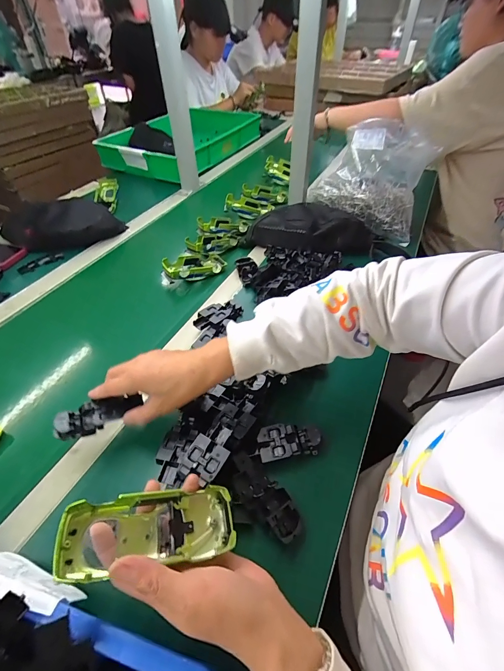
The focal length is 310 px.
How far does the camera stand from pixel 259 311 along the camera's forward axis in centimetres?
37.4

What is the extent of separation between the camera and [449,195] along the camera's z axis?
0.976 m

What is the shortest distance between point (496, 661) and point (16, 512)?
448 mm

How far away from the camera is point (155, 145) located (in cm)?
115.4

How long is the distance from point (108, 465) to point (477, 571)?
1.285ft

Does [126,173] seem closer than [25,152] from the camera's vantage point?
Yes

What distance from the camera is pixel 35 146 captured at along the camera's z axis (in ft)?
5.852

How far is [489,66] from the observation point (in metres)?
0.870

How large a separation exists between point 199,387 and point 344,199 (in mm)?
639

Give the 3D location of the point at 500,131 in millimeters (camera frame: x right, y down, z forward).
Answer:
(738, -606, 931)

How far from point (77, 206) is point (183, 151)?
1.202 feet

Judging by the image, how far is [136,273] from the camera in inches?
37.20

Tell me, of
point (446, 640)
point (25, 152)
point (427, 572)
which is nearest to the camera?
point (446, 640)

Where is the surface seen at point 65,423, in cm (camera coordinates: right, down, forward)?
(-22.0, 10.3, 36.9)

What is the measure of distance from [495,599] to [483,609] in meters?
0.011

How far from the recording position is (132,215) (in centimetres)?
121.9

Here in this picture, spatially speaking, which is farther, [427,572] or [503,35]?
[503,35]

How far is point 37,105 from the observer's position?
173.8 cm

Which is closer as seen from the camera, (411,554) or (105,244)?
(411,554)

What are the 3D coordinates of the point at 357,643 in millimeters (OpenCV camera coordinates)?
(113, 331, 336)

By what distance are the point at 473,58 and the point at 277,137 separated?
752 millimetres

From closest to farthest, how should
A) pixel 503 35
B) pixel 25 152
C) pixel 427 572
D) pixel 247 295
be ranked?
pixel 427 572 < pixel 247 295 < pixel 503 35 < pixel 25 152

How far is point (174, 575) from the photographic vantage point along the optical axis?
0.713 feet
